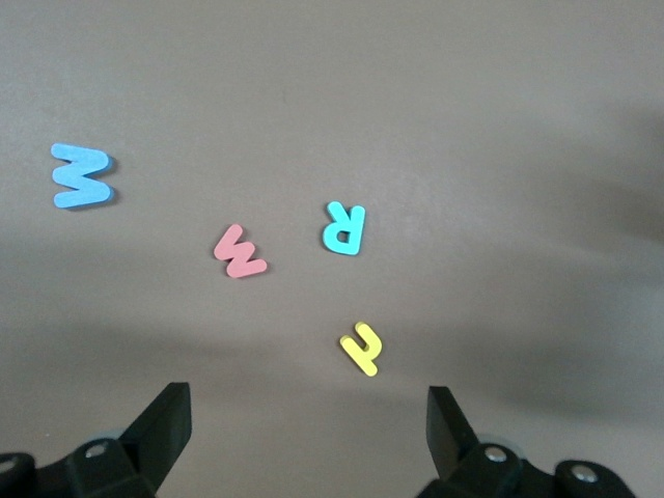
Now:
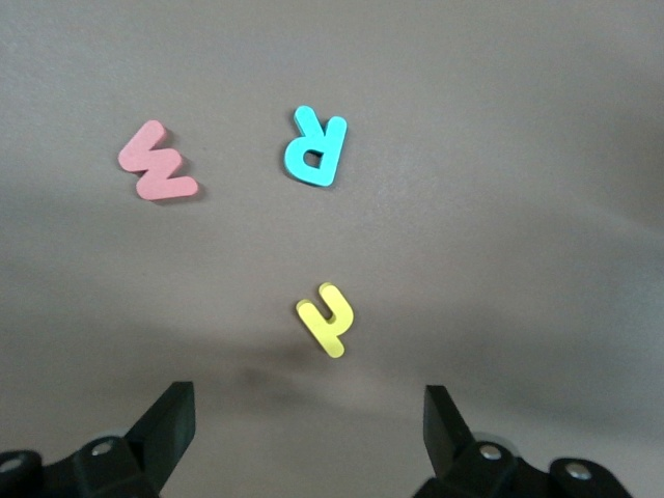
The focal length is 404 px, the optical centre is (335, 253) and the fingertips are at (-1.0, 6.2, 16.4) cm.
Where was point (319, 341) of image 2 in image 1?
[358, 365]
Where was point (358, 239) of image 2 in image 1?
[380, 288]
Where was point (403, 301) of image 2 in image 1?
[417, 330]
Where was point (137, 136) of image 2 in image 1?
[225, 236]
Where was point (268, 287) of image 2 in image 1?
[319, 329]
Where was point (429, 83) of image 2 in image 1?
[420, 172]
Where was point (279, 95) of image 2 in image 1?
[315, 195]
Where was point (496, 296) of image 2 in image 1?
[489, 318]
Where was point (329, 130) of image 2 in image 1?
[352, 215]
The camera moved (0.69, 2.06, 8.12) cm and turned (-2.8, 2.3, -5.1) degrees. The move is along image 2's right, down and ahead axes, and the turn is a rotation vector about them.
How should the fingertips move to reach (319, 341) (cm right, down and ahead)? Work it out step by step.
Same point in image 1: (358, 365)
Lens distortion: small
With the camera's turn undone = (358, 365) rotated by (2.8, -2.3, 5.1) degrees = (333, 345)
Shift in x = 333 - 319 = 14 px
Pixels from centre = 333 - 335 = -2 px
Depth = (focal length * move right - pixels from centre * move ahead) / shift = (404 * 0.69 - (-2) * 8.12) / 14 = (278.76 - (-16.24)) / 14 = 295 / 14 = 21.1 cm
Right of the camera = (x - centre x) * depth / focal length = (319 - 335) * 21.1 / 404 = -0.8 cm
Down from the camera = (y - centre y) * depth / focal length = (341 - 253) * 21.1 / 404 = 4.6 cm
Offset = (right, down, depth) - fingertips = (-0.8, 4.6, 21.1) - (-1.0, 6.2, 16.4) = (0.2, -1.6, 4.7) cm
Between the fingers? no
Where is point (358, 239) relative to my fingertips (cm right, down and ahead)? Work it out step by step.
Same point in image 1: (380, 288)
Lens distortion: small
With the camera's turn undone = (380, 288) rotated by (2.8, -2.3, 5.1) degrees = (361, 271)
Shift in y = 271 - 239 = 32 px
Pixels from centre = 271 - 253 = 18 px
Depth = (focal length * move down - pixels from centre * move ahead) / shift = (404 * 2.06 - 18 * 8.12) / 32 = (832.24 - 146.16) / 32 = 686.08 / 32 = 21.4 cm
Right of the camera = (x - centre x) * depth / focal length = (358 - 335) * 21.4 / 404 = 1.2 cm
Down from the camera = (y - centre y) * depth / focal length = (239 - 253) * 21.4 / 404 = -0.7 cm
Offset = (right, down, depth) - fingertips = (1.2, -0.7, 21.4) - (-1.0, 6.2, 16.4) = (2.2, -6.9, 5.0) cm
Between the fingers? no
